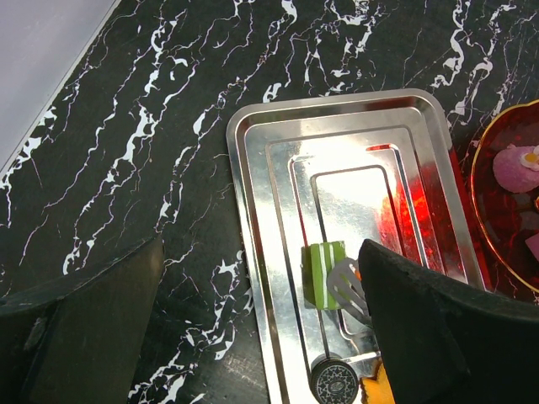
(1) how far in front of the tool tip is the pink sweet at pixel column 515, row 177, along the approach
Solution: 180 millimeters
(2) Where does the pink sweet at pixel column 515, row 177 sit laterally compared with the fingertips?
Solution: right: 284 millimeters
